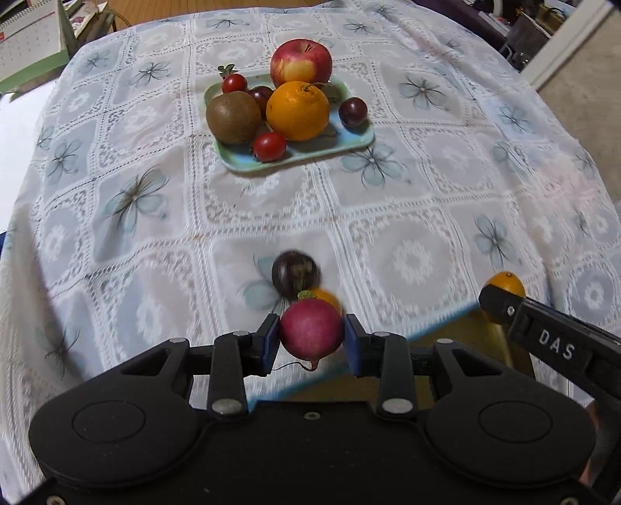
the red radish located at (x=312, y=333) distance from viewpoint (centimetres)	13
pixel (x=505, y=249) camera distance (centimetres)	31
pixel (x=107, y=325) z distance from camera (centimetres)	22
